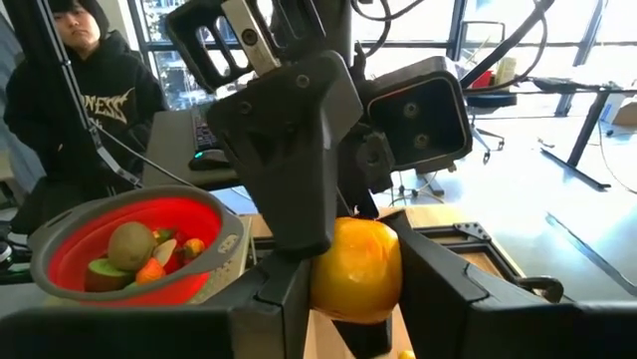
Reading across the image the way English is read, which one comes later, the yellow fruit located at 356,269 or the dark hoodie?
the yellow fruit
Imagine showing someone this image flipped left-to-right; which object would they see farther right, the dark hoodie or the yellow fruit located at 356,269?
the dark hoodie
Cutting a taut straight cable from the camera to each object, which object, the yellow fruit located at 356,269 or the dark hoodie, gets the longer cable?
the dark hoodie
If this photo were rotated 180 degrees, which would then sit nearer the top edge, the yellow fruit located at 356,269 or the dark hoodie?
the yellow fruit
